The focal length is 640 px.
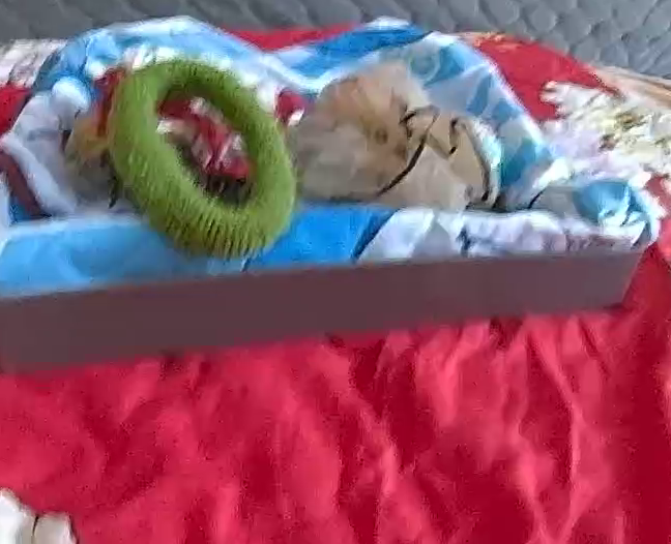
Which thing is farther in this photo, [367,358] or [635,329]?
[635,329]

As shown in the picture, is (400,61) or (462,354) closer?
(462,354)

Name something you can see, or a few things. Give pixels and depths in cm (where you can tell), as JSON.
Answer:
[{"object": "green fuzzy ring", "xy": [205, 172]}, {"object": "beige drawstring pouch", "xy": [391, 151], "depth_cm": 26.7}, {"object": "blue-and-white striped cloth", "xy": [521, 115], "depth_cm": 36.4}, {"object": "shallow grey tray", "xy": [314, 311], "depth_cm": 25.1}]

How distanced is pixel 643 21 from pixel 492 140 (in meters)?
0.741

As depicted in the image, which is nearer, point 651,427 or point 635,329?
point 651,427

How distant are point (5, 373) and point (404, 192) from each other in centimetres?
17.3

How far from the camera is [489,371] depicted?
0.832ft

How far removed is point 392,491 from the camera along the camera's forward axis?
7.95 inches

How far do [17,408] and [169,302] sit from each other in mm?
69

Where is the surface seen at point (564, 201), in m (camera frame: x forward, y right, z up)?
(0.283, 0.106, 0.036)

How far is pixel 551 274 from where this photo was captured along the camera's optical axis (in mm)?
278

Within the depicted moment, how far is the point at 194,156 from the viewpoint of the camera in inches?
9.72

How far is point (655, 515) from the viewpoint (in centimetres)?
19.9

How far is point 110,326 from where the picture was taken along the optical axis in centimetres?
22.6

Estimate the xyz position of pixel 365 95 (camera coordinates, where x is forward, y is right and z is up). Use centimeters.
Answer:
(28.0, 1.5, 8.0)

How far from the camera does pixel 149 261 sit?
221mm

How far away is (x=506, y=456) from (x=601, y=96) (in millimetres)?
455

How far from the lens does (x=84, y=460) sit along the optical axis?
0.196 meters
